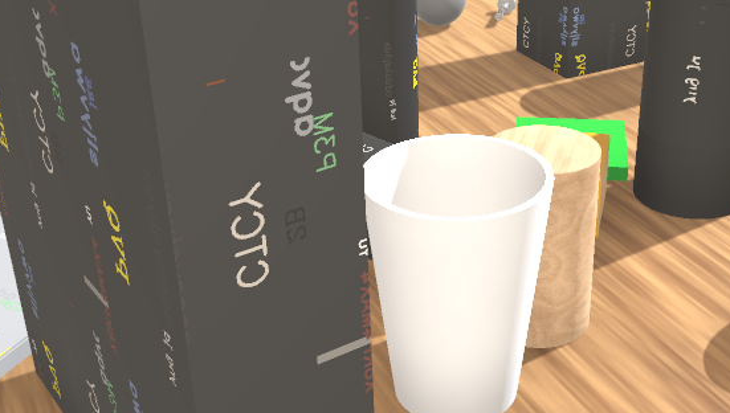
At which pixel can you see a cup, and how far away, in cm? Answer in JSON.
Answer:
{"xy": [456, 268], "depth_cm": 39.7}

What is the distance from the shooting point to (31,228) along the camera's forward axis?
40.4 centimetres

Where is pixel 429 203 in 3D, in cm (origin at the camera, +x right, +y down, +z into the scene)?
(2.6, -0.1, 45.5)

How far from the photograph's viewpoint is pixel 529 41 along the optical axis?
2.587 ft

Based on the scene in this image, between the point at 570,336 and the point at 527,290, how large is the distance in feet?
0.25

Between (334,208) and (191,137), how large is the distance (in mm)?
49

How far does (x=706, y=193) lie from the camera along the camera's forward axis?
0.57 m

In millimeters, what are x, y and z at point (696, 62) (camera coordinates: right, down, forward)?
(161, -70, 543)

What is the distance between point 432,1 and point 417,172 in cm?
41.3

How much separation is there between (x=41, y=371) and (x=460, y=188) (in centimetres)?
19.2

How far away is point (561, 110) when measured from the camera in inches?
28.00

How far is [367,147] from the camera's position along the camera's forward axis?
1.881 ft

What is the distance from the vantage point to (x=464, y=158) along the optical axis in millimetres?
449

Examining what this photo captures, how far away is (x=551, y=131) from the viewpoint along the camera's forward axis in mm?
480

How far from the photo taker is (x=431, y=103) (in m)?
0.73
